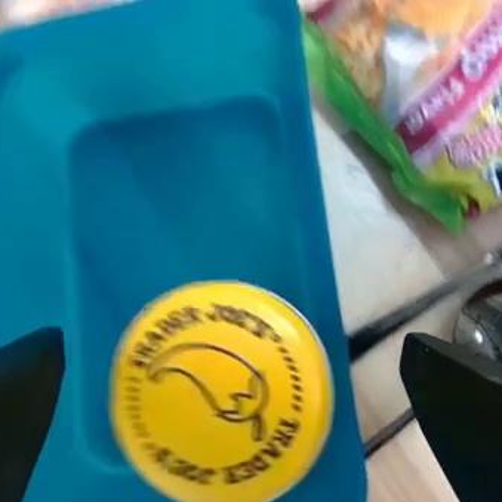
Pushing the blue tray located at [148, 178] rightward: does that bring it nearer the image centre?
Yes
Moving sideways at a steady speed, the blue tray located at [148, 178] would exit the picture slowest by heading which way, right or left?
Right
